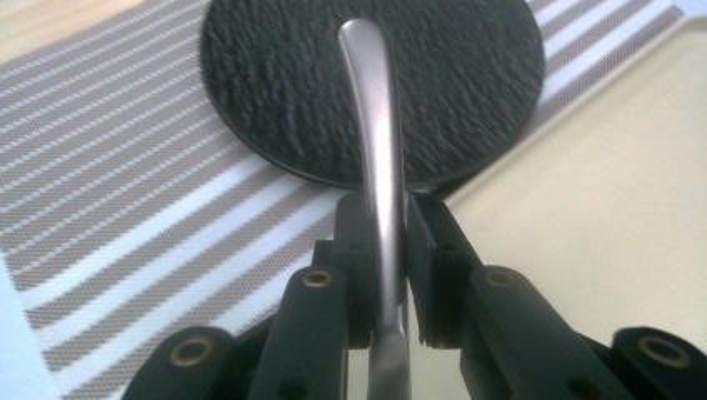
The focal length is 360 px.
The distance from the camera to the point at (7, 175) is 201 mm.
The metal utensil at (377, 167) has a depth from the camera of 96 mm.
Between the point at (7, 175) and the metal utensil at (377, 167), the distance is 226 mm.
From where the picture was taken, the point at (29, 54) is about 232 mm away.
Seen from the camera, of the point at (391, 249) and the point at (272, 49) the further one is the point at (272, 49).
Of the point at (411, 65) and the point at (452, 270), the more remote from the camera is the point at (411, 65).
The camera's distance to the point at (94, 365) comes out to 167 mm.
